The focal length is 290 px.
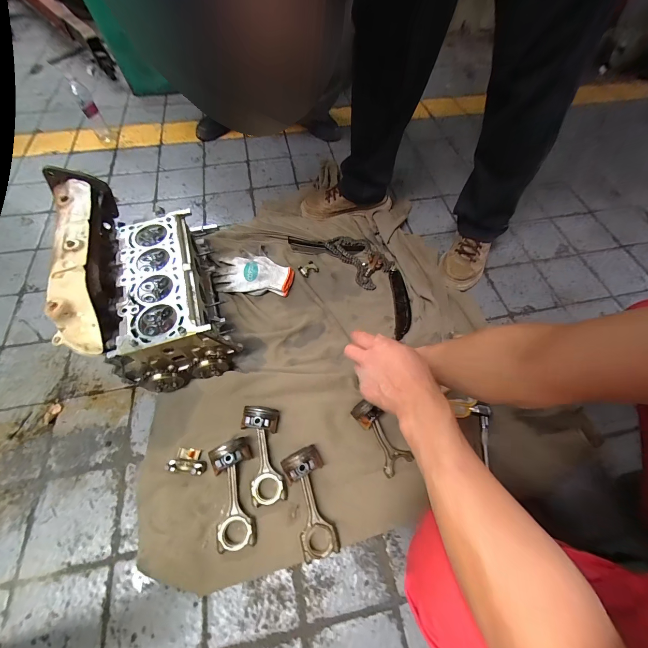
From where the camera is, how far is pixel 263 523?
512 mm

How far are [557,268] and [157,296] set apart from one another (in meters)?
0.985

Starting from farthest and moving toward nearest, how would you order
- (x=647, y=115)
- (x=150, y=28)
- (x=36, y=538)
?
1. (x=647, y=115)
2. (x=150, y=28)
3. (x=36, y=538)

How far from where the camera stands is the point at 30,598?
1.464 feet

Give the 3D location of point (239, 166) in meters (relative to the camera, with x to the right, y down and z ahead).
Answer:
(-0.275, -0.516, 0.946)

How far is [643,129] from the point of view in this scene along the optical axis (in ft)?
3.168

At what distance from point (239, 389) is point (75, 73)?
1.319 metres

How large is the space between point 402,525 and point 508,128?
2.425 feet

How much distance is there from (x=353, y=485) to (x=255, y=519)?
0.610ft

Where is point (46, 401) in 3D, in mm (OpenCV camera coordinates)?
(-567, 159, 591)

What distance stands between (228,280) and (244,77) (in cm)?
61.1

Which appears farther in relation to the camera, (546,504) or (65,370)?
(65,370)

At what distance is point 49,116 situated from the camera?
94.5 cm

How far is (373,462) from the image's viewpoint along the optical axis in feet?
1.842

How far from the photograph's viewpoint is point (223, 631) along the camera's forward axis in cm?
44.3

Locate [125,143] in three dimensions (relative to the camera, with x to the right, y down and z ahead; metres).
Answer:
(-0.634, -0.576, 0.922)

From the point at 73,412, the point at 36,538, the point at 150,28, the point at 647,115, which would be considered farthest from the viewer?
the point at 647,115

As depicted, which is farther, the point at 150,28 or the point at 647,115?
the point at 647,115

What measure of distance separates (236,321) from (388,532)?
53.0 centimetres

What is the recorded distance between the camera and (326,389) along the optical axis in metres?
0.631

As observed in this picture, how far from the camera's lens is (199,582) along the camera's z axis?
0.463 m

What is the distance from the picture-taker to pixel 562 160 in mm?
888

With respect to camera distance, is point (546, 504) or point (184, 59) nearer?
point (546, 504)
